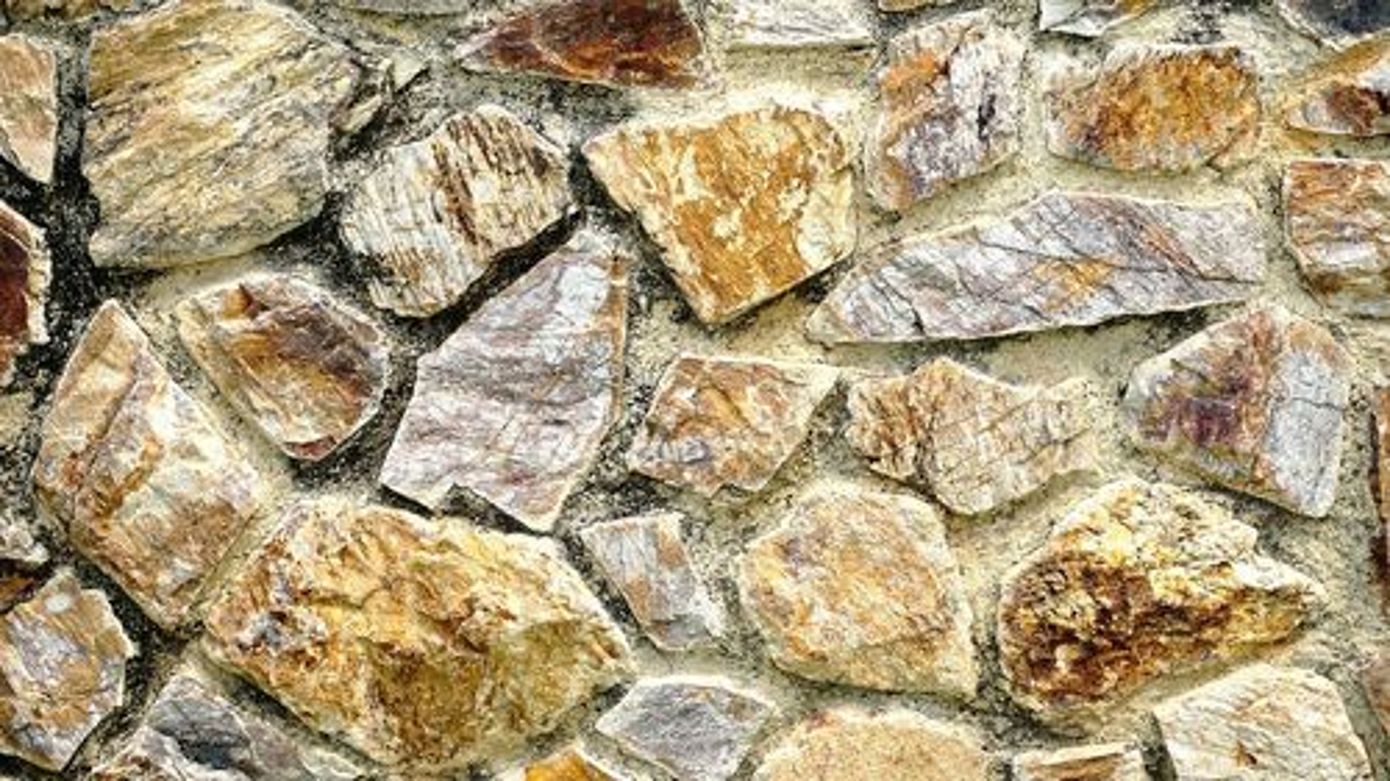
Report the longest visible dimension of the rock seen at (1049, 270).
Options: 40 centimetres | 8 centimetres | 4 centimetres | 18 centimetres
40 centimetres
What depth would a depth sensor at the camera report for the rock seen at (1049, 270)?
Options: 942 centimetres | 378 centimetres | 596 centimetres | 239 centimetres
239 centimetres
